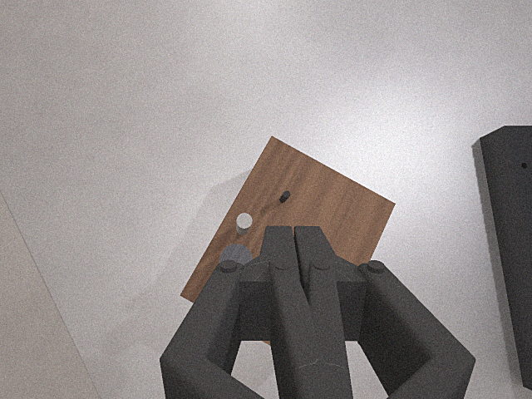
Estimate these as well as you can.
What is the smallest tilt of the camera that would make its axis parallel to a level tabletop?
~78°

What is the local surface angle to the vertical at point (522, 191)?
~89°

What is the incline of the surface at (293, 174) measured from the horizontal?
~0°

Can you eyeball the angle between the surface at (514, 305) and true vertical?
~0°

